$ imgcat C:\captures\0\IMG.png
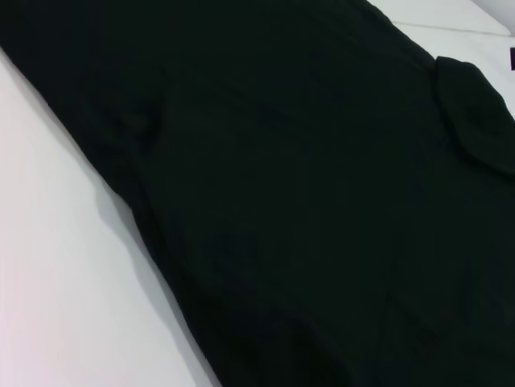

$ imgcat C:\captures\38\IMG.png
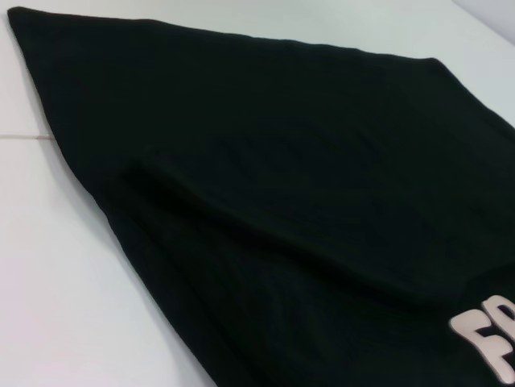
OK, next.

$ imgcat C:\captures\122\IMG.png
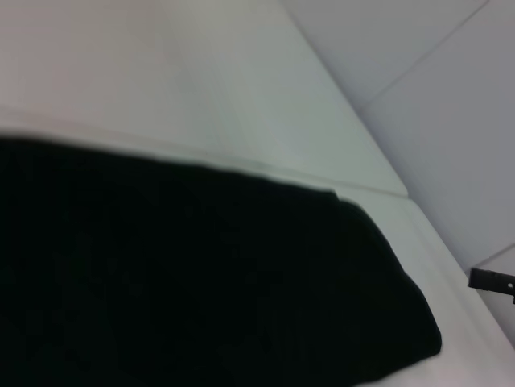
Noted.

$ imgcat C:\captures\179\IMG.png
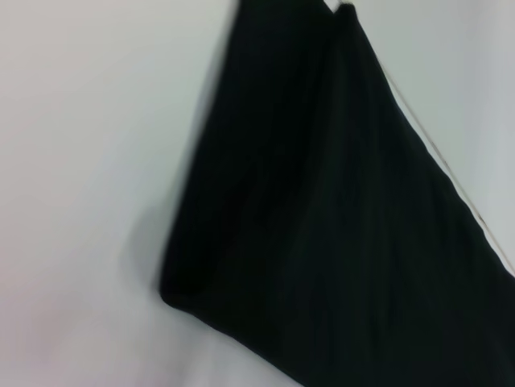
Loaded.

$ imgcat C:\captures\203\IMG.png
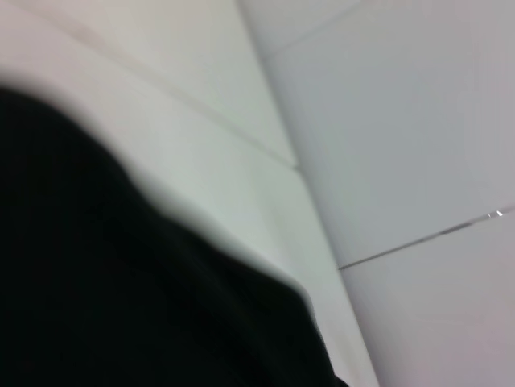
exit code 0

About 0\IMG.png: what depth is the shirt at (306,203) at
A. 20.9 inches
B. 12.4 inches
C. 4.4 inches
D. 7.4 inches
B.
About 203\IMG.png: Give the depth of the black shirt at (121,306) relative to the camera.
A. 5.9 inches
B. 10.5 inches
B.
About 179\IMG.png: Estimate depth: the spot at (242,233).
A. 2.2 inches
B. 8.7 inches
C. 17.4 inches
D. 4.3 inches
B.
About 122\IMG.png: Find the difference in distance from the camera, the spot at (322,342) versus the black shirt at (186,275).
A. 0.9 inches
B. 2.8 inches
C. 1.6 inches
B.
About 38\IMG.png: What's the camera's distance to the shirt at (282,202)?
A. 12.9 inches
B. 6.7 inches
A.
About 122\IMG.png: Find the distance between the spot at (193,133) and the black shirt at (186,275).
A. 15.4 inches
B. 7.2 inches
B.
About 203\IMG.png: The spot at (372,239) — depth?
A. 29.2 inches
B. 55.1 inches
A.
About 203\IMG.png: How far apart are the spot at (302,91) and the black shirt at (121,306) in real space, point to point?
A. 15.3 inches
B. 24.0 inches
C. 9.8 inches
B.
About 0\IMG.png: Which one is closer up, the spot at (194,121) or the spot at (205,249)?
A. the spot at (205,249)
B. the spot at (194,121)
A.
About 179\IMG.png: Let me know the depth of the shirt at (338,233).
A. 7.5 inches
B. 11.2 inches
B.
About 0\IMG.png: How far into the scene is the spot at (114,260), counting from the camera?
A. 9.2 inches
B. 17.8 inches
A.
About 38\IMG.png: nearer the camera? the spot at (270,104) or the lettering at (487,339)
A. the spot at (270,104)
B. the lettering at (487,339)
B.
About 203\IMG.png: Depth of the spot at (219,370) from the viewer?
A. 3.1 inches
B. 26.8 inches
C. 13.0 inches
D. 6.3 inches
C.
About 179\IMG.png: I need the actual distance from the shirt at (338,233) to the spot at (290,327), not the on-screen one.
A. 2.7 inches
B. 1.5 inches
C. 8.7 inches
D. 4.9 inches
A.
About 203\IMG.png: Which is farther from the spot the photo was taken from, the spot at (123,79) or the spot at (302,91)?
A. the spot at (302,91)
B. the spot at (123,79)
A.
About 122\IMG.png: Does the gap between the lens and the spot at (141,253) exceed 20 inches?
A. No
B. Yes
A.
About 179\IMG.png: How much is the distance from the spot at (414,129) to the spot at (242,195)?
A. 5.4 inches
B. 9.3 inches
B.
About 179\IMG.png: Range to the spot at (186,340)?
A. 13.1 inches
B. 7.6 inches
B.
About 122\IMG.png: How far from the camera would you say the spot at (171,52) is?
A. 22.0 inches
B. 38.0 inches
A.
